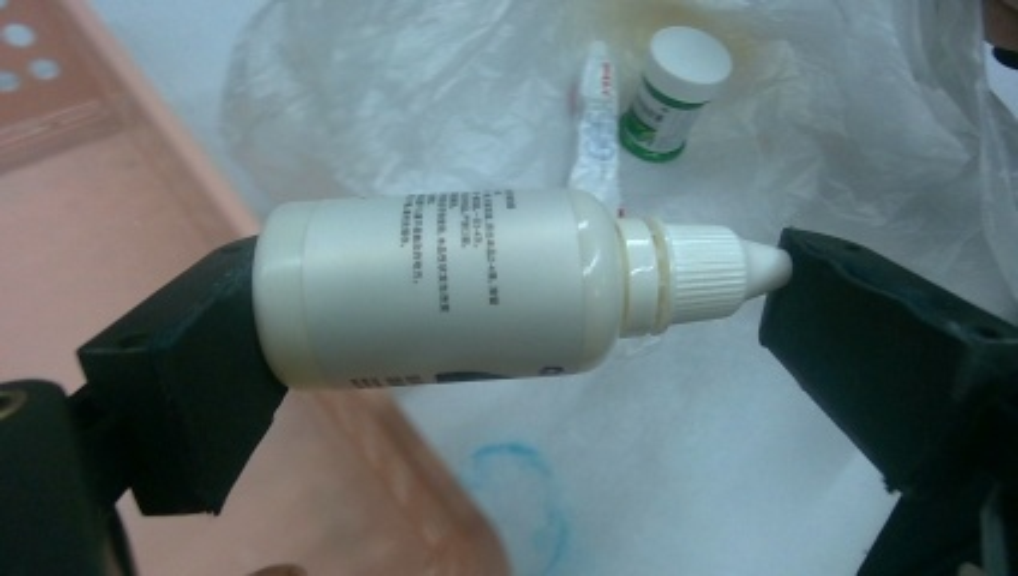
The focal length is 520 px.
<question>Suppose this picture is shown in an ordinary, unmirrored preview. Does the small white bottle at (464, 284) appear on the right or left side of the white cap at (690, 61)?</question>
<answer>left</answer>
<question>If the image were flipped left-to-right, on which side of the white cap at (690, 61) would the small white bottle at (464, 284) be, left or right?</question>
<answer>right</answer>
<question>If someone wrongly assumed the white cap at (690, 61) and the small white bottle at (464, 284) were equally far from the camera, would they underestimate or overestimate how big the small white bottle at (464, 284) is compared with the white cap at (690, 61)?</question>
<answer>overestimate</answer>
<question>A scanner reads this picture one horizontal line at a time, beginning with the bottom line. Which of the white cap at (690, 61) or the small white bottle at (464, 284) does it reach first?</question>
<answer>the small white bottle</answer>
